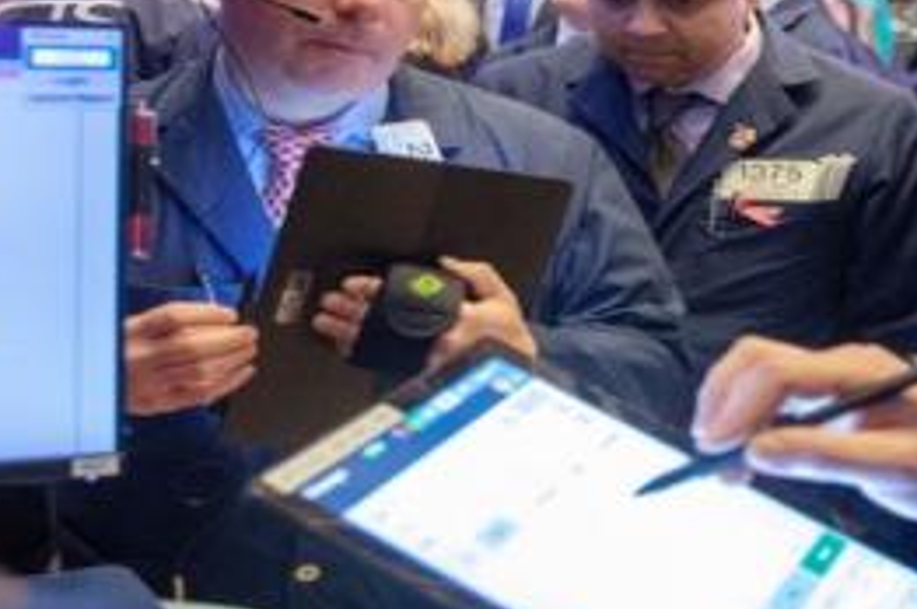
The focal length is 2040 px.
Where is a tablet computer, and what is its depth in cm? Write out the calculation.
Position in the image: (369, 243)
Endpoints: (225, 407), (523, 173)
Size in pixels = √((523 − 225)² + (407 − 173)²) = 379 px
Physical size ≈ 24.2 cm
Distance = focal length × physical size ÷ size in pixels = 2040 × 24.2 ÷ 379 = 130.3 cm
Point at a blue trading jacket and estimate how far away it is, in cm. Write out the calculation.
Position in the image: (232, 246)
Endpoints: (57, 491), (631, 211)
Size in pixels = √((631 − 57)² + (491 − 211)²) = 639 px
Physical size ≈ 48.7 cm
Distance = focal length × physical size ÷ size in pixels = 2040 × 48.7 ÷ 639 = 155.5 cm
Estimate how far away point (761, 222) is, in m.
2.090
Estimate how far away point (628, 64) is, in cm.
223.7
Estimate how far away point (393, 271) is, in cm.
129.3
